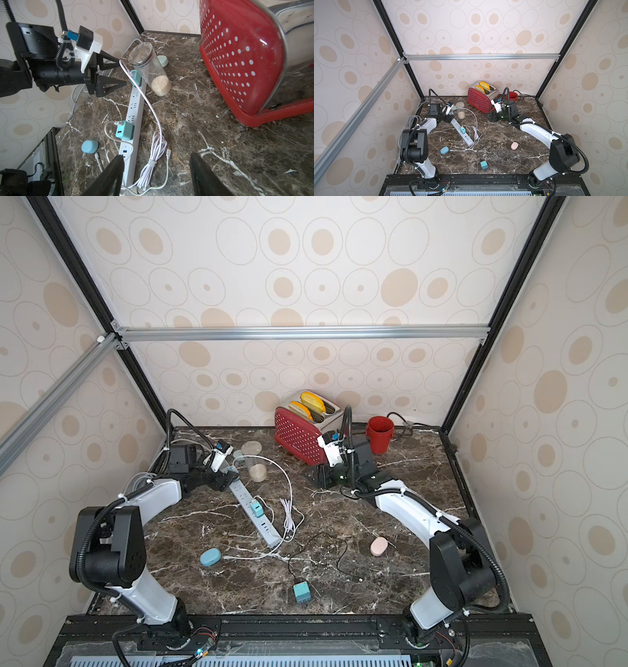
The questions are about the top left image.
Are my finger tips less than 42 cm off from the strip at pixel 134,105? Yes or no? yes
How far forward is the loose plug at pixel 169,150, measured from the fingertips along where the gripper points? Roughly 13.0 cm ahead of the tips.
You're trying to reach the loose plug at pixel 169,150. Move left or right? The answer is right.
